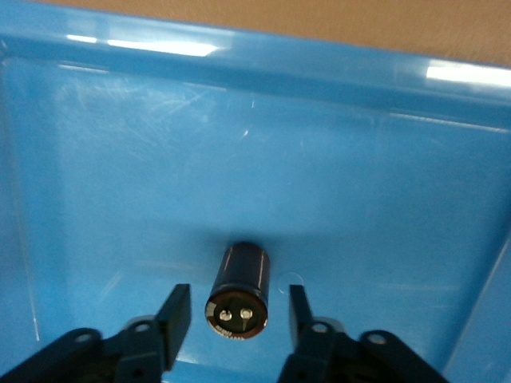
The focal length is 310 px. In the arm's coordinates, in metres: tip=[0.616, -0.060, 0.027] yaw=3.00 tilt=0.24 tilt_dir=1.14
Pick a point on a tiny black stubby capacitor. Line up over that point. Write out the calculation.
Tiny black stubby capacitor: at (238, 290)
Where the gripper would land: (238, 311)
Offset right in the picture ≈ 0.003 m
Offset up in the picture ≈ 0.027 m
Picture right, in the arm's axes = (cos(yaw), sin(yaw)) = (cos(3.00), sin(3.00)) = (-0.990, 0.141)
Picture up, in the arm's axes = (-sin(yaw), cos(yaw)) = (-0.141, -0.990)
Move = offset right × picture right + offset up × picture up = 0.003 × (-0.990, 0.141) + 0.027 × (-0.141, -0.990) = (-0.007, -0.026) m
New position = tip + move = (0.616, -0.060) + (-0.007, -0.026) = (0.609, -0.086) m
Length of the move = √((-0.007)² + (-0.026)²) = 0.027 m
Lined up already (within 0.02 m)? 0.027 ≥ 0.02, so no
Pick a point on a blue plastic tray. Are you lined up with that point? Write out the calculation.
Blue plastic tray: at (335, 104)
Where the gripper would land: (238, 311)
Offset right in the picture ≈ 0.050 m
Offset up in the picture ≈ 0.105 m
Picture right, in the arm's axes = (cos(yaw), sin(yaw)) = (cos(3.00), sin(3.00)) = (-0.990, 0.141)
Picture up, in the arm's axes = (-sin(yaw), cos(yaw)) = (-0.141, -0.990)
Move = offset right × picture right + offset up × picture up = 0.050 × (-0.990, 0.141) + 0.105 × (-0.141, -0.990) = (-0.064, -0.097) m
New position = tip + move = (0.616, -0.060) + (-0.064, -0.097) = (0.552, -0.157) m
Length of the move = √((-0.064)² + (-0.097)²) = 0.116 m
Lined up (within 0.02 m)? 0.116 ≥ 0.02, so no
